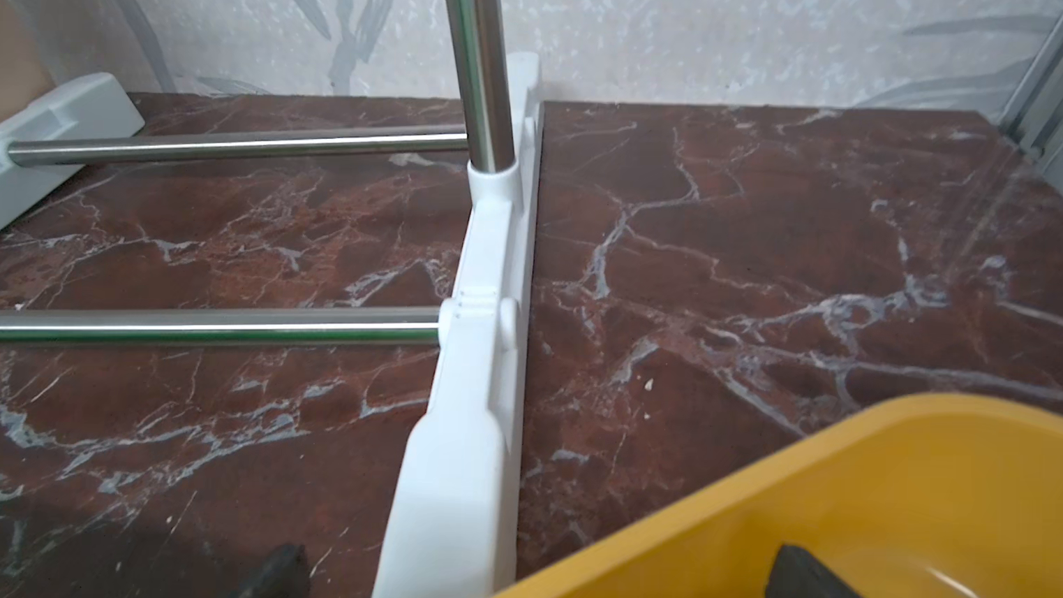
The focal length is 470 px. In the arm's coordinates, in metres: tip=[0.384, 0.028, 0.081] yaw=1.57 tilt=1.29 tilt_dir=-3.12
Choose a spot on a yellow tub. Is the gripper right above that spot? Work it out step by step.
Yellow tub: pixel (1032, 548)
Where the gripper would land: (539, 573)
Gap right in the picture ≈ 0.133 m
Gap up in the picture ≈ 0.017 m
Picture right, in the arm's axes = (cos(yaw), sin(yaw)) = (cos(1.57), sin(1.57)) = (0.001, 1.000)
Picture up, in the arm's axes = (-sin(yaw), cos(yaw)) = (-1.000, 0.001)
Move = gap right × picture right + gap up × picture up = 0.133 × (0.001, 1.000) + 0.017 × (-1.000, 0.001) = (-0.017, 0.133) m
Target = tip + move = (0.384, 0.028) + (-0.017, 0.133) = (0.367, 0.161) m
Distance to move = √((-0.017)² + 0.133²) = 0.134 m
Lined up (within 0.02 m)? 0.134 ≥ 0.02, so no
